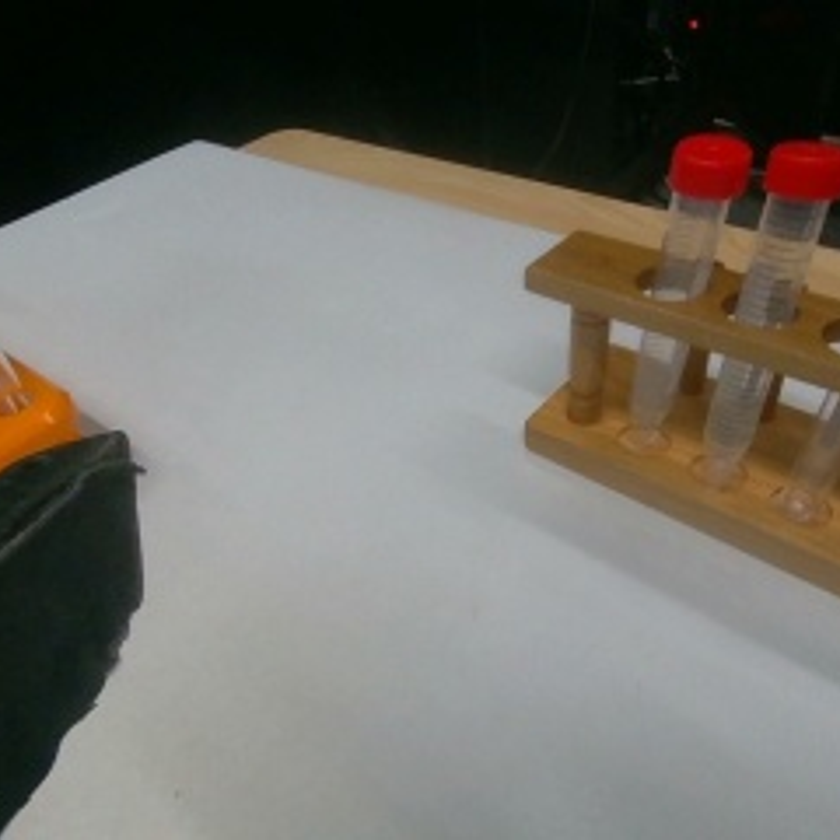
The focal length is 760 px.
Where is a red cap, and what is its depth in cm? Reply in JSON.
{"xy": [705, 173], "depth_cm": 20.8}
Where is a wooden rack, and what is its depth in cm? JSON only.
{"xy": [593, 271], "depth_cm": 25.6}
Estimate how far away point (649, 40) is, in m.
1.775
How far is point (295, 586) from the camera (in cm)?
27.3
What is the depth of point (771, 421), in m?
0.294
